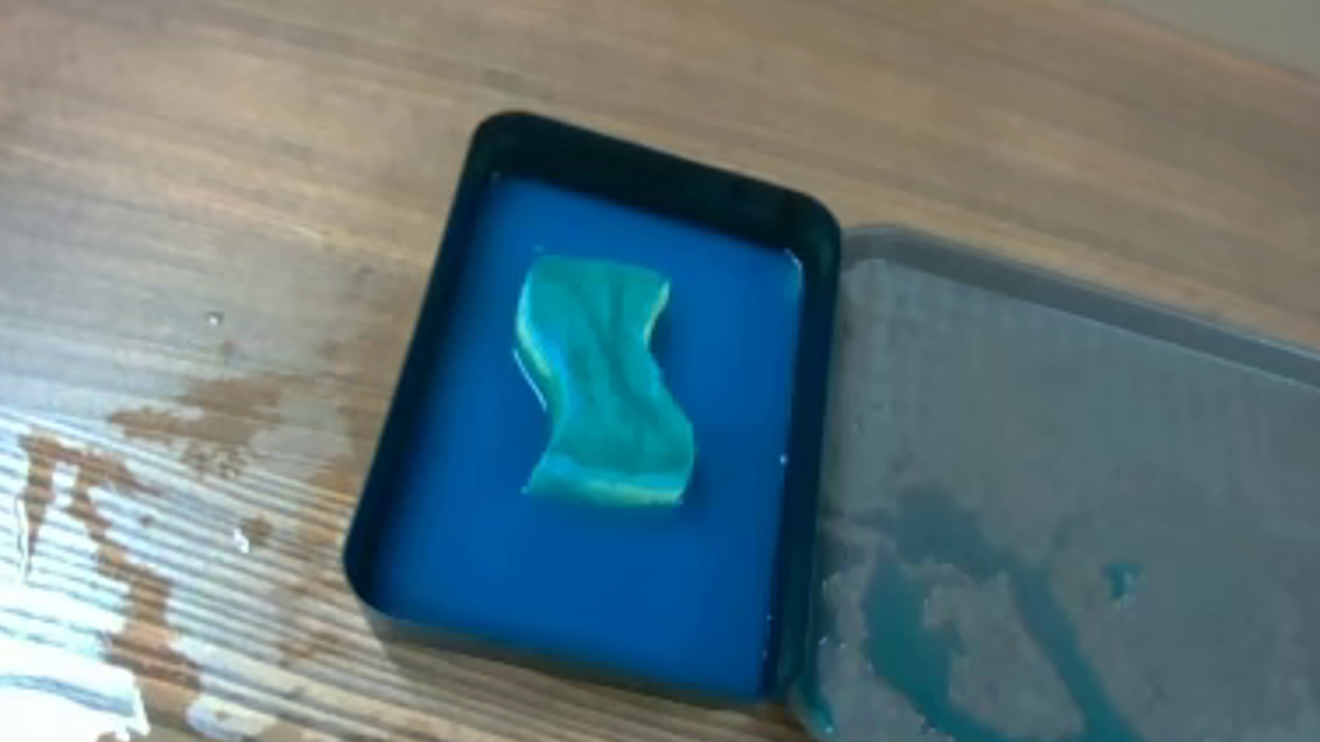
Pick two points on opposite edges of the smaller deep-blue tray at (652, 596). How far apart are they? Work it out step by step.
True span ≈ 18.9 cm
Edge pixels: (407, 361), (816, 457)
Span in pixels = √((816 - 407)² + (457 - 361)²) = 420 px
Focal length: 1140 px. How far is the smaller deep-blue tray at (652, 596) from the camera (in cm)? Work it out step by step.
Distance from the camera = focal length × true span / span in pixels = 1140 × 18.9 / 420 = 51.3 cm
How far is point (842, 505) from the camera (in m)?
0.537
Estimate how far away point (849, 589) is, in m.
0.518
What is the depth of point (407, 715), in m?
0.447
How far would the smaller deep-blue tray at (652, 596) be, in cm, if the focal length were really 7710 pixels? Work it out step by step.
Distance from the camera = focal length × true span / span in pixels = 7710 × 18.9 / 420 = 346.9 cm
